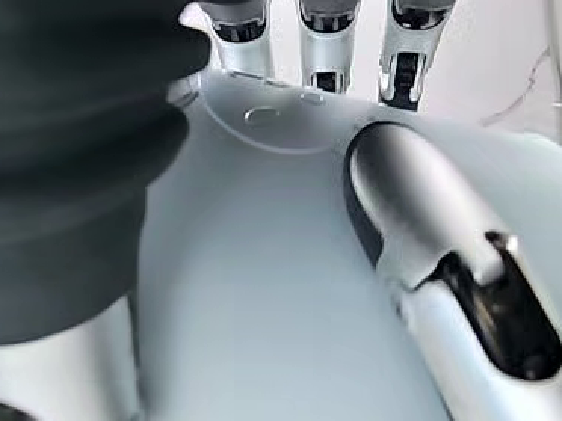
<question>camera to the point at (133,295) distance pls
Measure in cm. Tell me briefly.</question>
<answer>Looks like 7.5 centimeters.</answer>
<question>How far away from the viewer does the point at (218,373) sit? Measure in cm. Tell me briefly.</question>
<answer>Close to 9.3 centimeters.</answer>
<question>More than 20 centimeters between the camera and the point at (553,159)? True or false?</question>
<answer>false</answer>
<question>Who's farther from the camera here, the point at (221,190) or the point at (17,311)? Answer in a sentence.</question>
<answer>The point at (221,190) is deeper.</answer>
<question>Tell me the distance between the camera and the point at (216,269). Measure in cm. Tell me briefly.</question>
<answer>About 9.7 centimeters.</answer>
